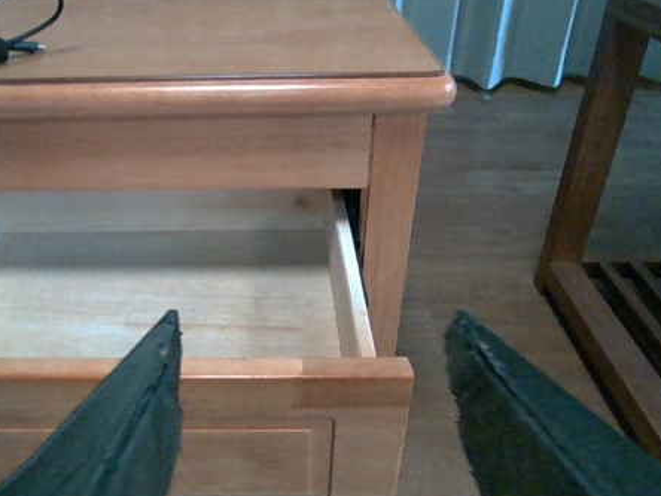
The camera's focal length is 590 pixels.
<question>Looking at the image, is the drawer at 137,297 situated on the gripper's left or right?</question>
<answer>Left</answer>
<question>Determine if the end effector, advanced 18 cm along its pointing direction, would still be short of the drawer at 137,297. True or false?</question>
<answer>True</answer>
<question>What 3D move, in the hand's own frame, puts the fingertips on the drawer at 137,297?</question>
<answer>Left by 10.9 cm, down by 25.8 cm, forward by 31.3 cm</answer>
